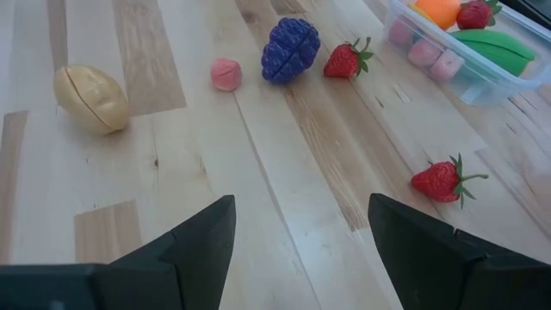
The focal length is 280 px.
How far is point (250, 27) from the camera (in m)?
0.316
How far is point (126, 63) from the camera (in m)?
0.261
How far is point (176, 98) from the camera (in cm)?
24.7
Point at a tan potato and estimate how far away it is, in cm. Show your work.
Pixel: (90, 97)
Opposite edges: (74, 117), (110, 76)
Span in pixels = √((110 − 74)² + (117 − 76)²) = 55 px
True span ≈ 3.9 cm
Depth = focal length × true span / span in pixels = 280 × 3.9 / 55 = 19.9 cm
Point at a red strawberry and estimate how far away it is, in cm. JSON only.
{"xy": [477, 12], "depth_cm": 29.5}
